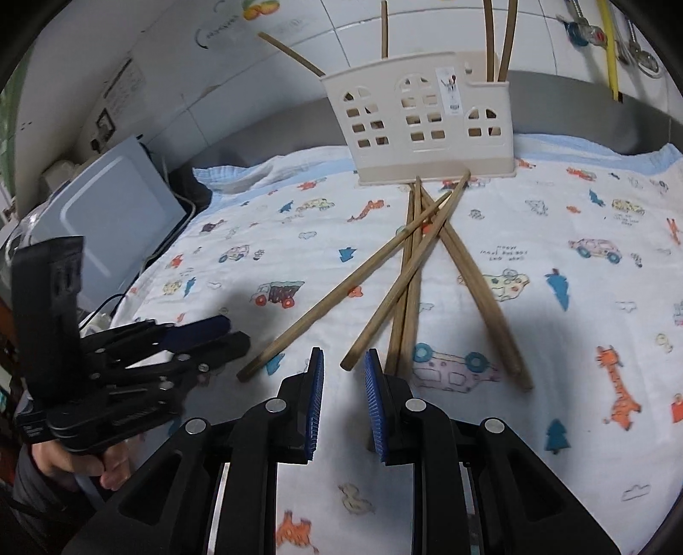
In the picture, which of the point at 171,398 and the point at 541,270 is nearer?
the point at 171,398

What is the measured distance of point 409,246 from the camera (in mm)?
202

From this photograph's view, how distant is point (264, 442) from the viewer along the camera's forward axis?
62 millimetres

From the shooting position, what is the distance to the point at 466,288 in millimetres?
162

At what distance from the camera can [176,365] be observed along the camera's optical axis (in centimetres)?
12.0

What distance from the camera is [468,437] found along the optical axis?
67mm

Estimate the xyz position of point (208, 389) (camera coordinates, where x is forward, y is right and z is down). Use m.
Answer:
(0.177, -0.104, 0.078)

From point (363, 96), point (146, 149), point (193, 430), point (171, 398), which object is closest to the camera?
point (193, 430)

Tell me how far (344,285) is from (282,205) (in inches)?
7.82

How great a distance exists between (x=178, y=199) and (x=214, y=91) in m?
0.27

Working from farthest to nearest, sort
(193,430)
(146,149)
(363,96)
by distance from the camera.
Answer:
(146,149) > (363,96) > (193,430)

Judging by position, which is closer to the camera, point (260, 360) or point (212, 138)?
point (260, 360)

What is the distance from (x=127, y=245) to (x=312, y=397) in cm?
50.8

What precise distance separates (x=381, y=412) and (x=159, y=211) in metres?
0.57

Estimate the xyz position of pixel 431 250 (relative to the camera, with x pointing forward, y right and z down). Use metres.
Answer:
(0.195, 0.070, -0.031)

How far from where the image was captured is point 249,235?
317 mm

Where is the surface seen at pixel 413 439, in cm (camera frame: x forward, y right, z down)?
(6.8, 2.2, 4.5)

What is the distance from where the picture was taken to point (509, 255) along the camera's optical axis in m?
0.16

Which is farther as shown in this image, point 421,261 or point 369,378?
point 421,261

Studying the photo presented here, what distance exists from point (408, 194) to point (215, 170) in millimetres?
358

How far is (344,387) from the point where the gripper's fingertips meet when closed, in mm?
28

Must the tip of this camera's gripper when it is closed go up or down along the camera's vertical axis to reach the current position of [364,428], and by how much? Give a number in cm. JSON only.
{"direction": "down", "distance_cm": 3.8}

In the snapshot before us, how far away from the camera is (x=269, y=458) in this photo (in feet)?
0.19

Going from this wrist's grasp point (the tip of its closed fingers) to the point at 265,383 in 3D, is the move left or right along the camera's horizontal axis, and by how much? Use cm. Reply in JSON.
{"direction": "left", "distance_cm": 5.2}

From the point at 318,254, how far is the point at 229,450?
0.633 feet

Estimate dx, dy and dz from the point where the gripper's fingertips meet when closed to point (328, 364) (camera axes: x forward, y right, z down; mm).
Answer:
(33, -9, 10)

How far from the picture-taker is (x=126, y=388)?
0.09 m
